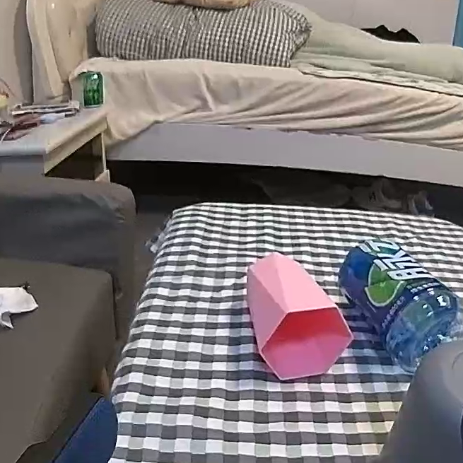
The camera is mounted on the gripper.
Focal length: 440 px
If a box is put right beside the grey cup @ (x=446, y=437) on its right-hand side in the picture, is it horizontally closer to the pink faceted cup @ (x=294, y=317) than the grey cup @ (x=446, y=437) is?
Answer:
no
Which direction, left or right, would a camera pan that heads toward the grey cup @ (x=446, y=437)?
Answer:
right
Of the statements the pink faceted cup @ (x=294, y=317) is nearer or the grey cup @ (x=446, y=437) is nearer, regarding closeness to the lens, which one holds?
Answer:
the grey cup is nearer
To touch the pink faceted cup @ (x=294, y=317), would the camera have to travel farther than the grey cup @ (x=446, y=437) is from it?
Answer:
yes
